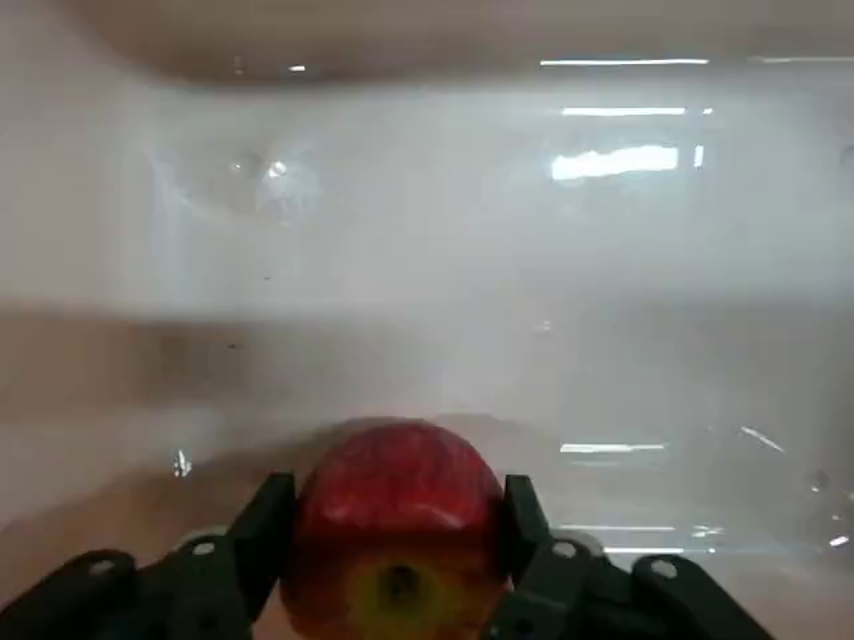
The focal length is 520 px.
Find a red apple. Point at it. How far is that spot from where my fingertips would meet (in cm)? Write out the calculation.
Where the fingertips would meet: pixel (401, 495), depth ≈ 15.6 cm
Red apple: pixel (392, 560), depth ≈ 13.0 cm
Ahead = object depth - fingertip depth = 13.0 - 15.6 = -2.6 cm
Right of the fingertips ≈ -0.1 cm
Down from the fingertips ≈ 0.8 cm
Distance = sqrt(ahead^2 + right^2 + down^2) = sqrt((-2.6)^2 + (-0.1)^2 + 0.8^2) = 2.7 cm
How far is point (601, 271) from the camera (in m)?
0.18
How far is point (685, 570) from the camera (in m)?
0.10
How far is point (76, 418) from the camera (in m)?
0.19
